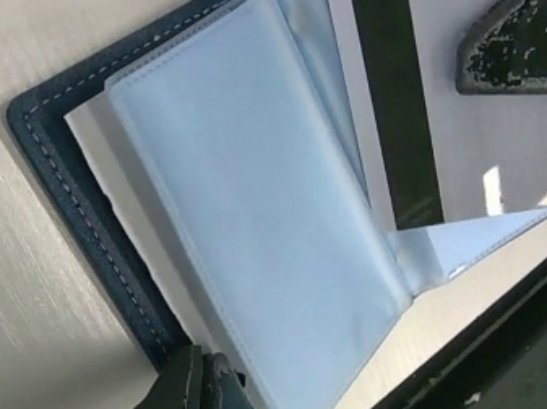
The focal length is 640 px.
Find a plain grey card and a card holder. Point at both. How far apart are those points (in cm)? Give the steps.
Plain grey card: pixel (508, 150), depth ≈ 15.5 cm
Card holder: pixel (224, 93), depth ≈ 14.5 cm
Gap across the image ≈ 7.1 cm
Depth gap = 15.5 - 14.5 = 1.0 cm
Straight-line distance = √(gap across the image² + depth gap²) = √(7.1² + 1.0²) = 7.2 cm
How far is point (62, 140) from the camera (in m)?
0.133
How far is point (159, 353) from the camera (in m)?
0.149
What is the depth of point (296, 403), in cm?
16.0
